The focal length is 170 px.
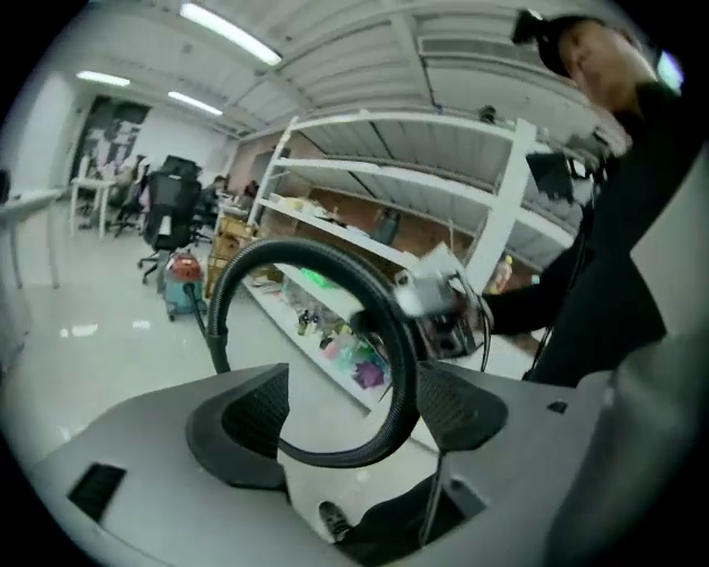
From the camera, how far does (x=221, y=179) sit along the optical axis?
2187 millimetres

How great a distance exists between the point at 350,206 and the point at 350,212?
0.066 metres

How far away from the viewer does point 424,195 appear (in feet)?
3.141

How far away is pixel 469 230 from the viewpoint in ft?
3.696

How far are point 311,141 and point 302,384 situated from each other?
95.43 inches

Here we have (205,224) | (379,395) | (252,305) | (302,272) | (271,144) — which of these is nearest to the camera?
(379,395)

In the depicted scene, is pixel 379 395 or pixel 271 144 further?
pixel 271 144

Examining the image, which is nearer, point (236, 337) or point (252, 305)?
point (236, 337)

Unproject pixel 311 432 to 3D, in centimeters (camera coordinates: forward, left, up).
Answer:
(73.6, 24.9, -84.2)

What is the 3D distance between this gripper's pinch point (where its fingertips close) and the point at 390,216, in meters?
0.968

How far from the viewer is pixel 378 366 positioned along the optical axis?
118.4cm

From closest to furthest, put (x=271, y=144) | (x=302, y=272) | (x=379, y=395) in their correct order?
1. (x=379, y=395)
2. (x=302, y=272)
3. (x=271, y=144)

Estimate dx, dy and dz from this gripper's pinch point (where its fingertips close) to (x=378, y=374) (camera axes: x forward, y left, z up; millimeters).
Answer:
(982, -149, -601)

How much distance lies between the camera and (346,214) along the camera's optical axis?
5.726ft

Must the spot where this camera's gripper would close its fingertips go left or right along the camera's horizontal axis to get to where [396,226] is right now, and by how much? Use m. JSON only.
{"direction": "right", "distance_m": 0.233}

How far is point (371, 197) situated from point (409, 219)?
0.436 m

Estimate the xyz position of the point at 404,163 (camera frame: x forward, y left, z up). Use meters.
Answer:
(1.331, -0.454, 1.118)

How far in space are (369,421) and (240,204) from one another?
3599 mm

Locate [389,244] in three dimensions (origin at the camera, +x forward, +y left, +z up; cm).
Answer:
(100.5, -20.5, 24.0)

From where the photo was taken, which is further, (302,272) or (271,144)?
(271,144)

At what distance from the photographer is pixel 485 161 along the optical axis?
2.600 ft

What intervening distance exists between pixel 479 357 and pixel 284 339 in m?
1.412

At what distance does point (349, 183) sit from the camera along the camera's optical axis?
134.3cm

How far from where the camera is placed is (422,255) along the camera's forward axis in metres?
1.368

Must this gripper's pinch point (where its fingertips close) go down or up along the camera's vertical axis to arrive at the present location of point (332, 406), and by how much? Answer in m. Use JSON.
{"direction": "down", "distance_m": 0.769}

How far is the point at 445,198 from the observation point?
0.853m

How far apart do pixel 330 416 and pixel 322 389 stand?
8.40 inches
